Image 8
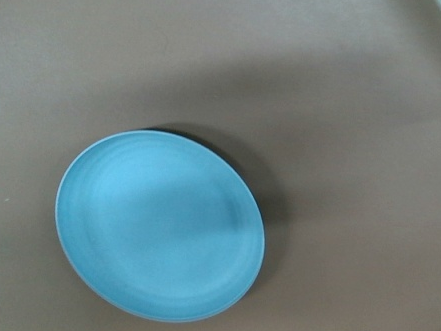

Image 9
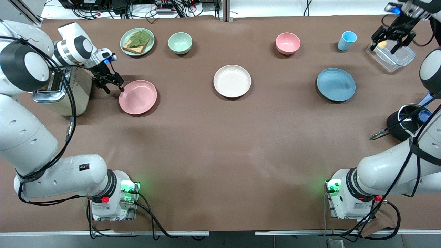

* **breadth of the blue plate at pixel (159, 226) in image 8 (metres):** 0.204
